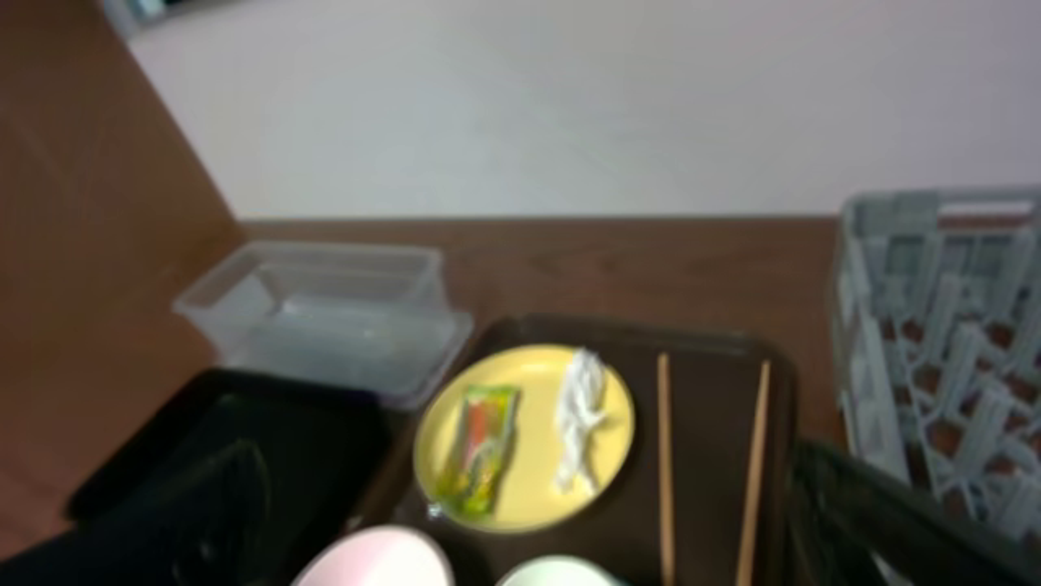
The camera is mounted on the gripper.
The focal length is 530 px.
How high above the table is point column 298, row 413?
0.000 metres
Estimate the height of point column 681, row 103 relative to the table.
0.145 metres
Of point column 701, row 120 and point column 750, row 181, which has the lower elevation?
point column 750, row 181
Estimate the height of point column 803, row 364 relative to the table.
0.000 metres
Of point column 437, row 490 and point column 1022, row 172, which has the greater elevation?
point column 1022, row 172
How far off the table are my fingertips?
0.287 metres
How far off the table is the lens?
0.369 metres
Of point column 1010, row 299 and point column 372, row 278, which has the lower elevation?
point column 1010, row 299
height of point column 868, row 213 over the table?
0.087 metres
